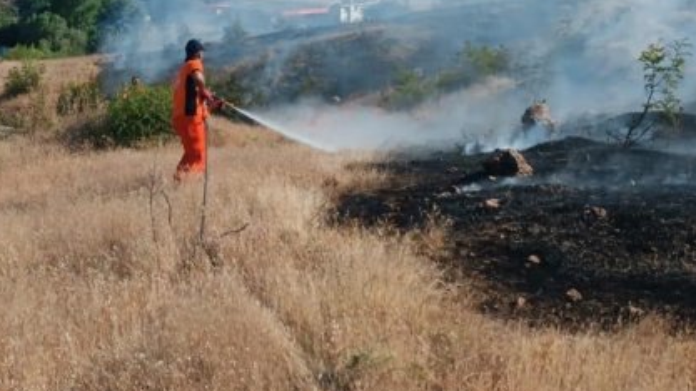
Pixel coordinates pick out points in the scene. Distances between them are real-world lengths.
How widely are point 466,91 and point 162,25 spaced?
52.8 feet

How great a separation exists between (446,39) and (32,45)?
74.9ft

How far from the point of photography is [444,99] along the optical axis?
52.1ft

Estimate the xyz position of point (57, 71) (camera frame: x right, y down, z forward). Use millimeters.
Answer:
(-7138, -3041, 22167)

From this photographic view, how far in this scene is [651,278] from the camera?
6.20 m

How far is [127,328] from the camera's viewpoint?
4.74m

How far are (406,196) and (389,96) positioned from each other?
7912 millimetres

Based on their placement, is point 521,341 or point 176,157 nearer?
point 521,341

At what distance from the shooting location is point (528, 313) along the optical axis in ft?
18.6

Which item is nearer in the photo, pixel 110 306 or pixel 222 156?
pixel 110 306

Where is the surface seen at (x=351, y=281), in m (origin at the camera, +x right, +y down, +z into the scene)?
(0.01, 0.47, 5.34)

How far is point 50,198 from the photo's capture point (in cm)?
869

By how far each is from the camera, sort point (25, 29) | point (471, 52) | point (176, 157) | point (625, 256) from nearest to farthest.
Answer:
point (625, 256)
point (176, 157)
point (471, 52)
point (25, 29)

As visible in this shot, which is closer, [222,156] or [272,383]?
[272,383]

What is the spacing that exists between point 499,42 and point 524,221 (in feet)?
40.4

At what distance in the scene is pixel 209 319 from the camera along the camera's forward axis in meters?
4.59

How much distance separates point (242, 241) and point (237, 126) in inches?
325

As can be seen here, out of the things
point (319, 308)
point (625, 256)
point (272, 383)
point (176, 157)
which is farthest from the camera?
point (176, 157)

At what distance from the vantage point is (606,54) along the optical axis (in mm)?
17193

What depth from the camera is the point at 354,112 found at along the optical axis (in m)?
16.3

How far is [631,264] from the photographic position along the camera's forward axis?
256 inches

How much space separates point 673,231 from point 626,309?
1.67 m

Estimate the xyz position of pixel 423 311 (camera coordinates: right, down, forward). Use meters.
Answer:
(0.38, 0.61, 5.13)
